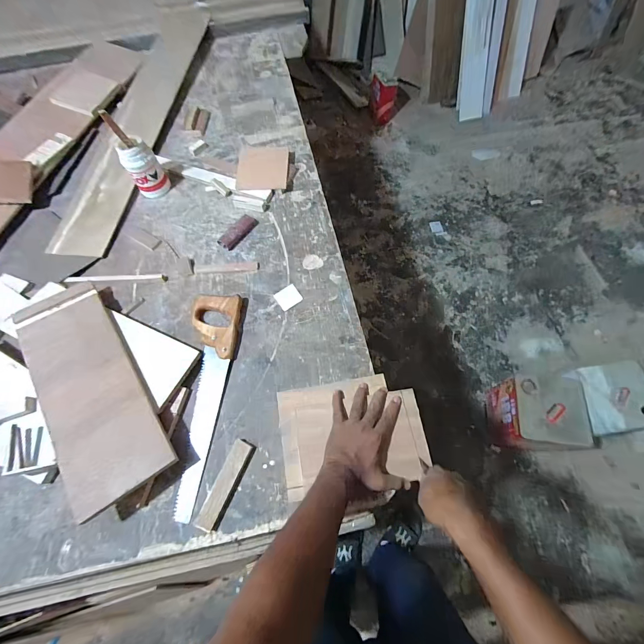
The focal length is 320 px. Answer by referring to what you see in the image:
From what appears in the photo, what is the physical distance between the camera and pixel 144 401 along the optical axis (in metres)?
0.580

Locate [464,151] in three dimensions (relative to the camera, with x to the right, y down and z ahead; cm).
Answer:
(87.7, -105.2, 198.4)

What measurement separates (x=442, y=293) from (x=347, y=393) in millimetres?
1188

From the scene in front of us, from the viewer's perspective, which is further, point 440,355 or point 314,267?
point 440,355

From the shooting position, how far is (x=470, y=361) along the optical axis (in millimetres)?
1476

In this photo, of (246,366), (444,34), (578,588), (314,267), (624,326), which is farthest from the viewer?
(444,34)

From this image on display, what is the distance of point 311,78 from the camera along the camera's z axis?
6.797 ft

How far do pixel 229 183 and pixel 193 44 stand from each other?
2.442ft

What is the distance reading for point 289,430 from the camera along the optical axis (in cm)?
58.5

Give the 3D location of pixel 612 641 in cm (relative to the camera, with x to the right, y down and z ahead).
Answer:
(94.3, 103.5, 104.3)

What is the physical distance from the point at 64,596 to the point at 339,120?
2.437m

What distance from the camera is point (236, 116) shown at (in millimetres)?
983

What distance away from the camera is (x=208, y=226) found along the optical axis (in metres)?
0.802

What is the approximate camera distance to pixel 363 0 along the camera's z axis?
6.824 ft

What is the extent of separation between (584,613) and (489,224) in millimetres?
1678

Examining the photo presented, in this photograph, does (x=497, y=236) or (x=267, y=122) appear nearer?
(x=267, y=122)

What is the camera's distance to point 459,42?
1.974 meters

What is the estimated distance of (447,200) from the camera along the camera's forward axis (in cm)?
186.3

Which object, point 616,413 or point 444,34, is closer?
point 616,413

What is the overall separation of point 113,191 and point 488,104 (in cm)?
236.0

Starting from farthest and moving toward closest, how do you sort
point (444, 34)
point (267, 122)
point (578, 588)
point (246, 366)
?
point (444, 34)
point (578, 588)
point (267, 122)
point (246, 366)

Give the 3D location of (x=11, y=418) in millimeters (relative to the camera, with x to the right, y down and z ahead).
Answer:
(-573, 179, 594)

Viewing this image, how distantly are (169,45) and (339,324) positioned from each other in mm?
1219
